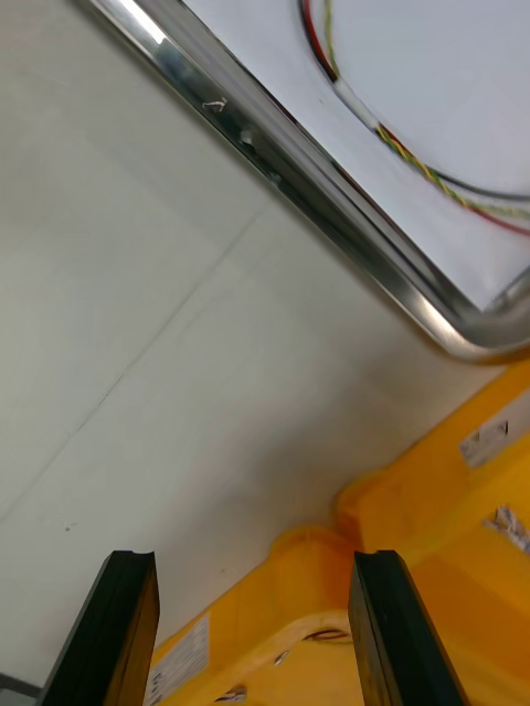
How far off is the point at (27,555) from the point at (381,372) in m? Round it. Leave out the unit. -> 0.26
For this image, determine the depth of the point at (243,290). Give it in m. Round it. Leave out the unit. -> 0.22
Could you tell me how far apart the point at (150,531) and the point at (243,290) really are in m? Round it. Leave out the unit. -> 0.17
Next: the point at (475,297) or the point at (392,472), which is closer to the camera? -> point at (475,297)
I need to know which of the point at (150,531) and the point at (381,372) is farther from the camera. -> point at (150,531)
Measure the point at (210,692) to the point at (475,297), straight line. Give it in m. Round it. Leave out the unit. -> 0.27
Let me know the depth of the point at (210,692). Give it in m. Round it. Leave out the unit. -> 0.26
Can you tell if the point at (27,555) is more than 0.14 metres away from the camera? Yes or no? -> Yes.
